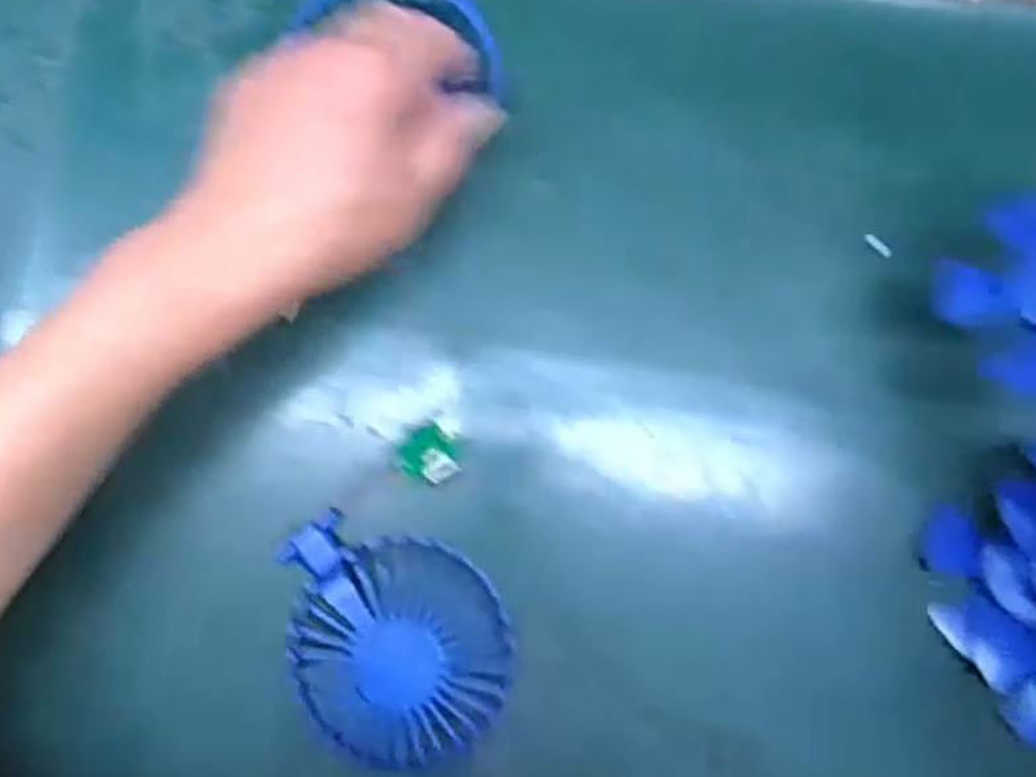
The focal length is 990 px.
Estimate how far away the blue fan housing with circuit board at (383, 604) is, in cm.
38.6
